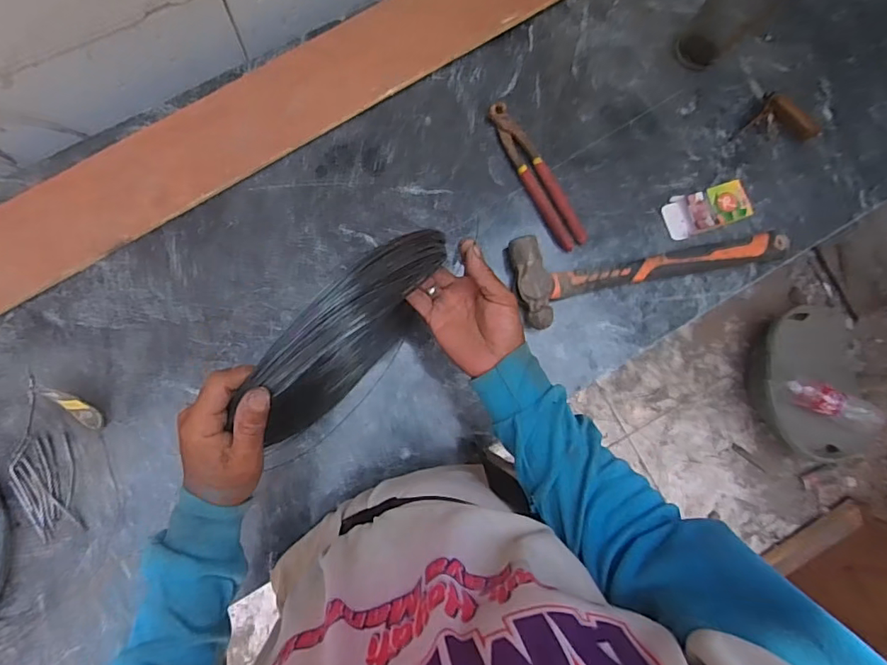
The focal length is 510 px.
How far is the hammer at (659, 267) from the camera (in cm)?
68.0
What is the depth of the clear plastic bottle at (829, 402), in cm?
148.2
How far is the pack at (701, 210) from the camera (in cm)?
70.3
